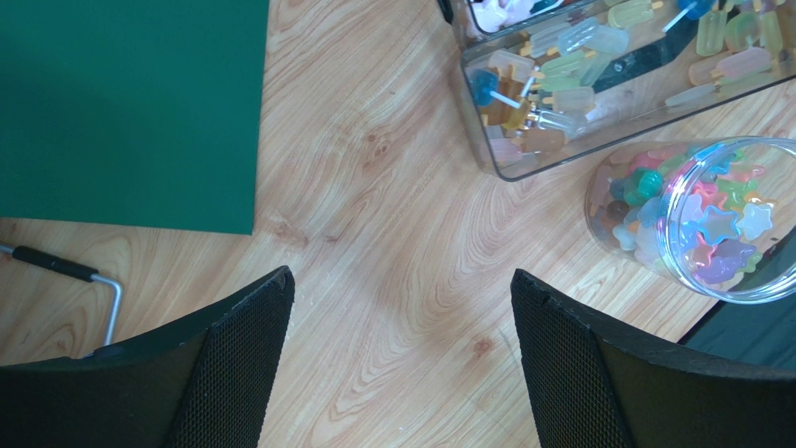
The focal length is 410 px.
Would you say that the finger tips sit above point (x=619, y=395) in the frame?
yes
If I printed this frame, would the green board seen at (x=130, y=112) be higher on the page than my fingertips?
yes
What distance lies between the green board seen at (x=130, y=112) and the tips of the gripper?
~231 mm
